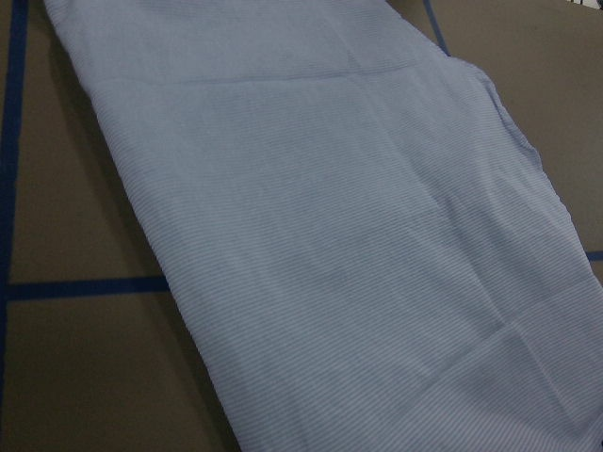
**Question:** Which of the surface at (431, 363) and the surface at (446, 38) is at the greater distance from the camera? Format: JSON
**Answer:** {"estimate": "surface at (446, 38)"}

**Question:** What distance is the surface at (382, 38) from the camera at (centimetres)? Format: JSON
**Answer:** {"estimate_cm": 43.7}

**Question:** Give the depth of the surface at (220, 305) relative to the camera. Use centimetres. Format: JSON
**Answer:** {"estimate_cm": 25.4}

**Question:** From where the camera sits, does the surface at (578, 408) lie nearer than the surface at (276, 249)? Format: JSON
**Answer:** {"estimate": false}

